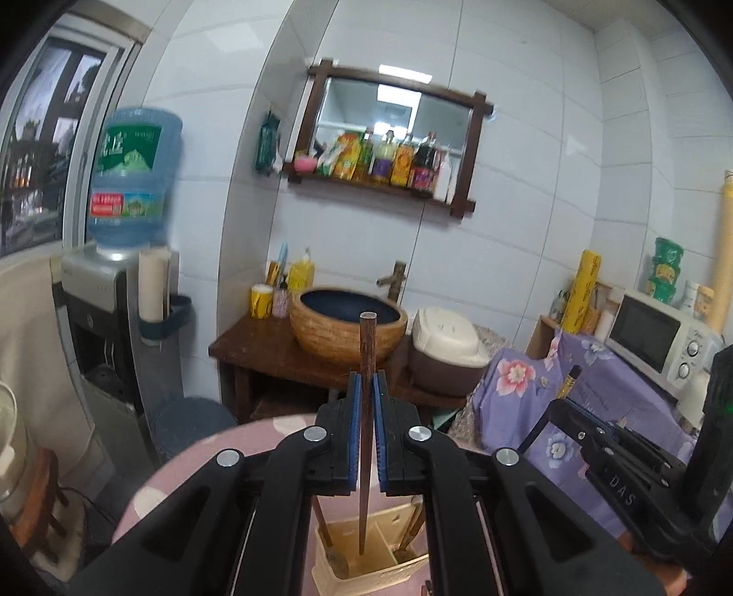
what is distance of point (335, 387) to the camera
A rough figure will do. ~755mm
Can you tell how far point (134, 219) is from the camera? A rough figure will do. ~510mm
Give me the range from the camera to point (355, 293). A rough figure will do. ~1063mm
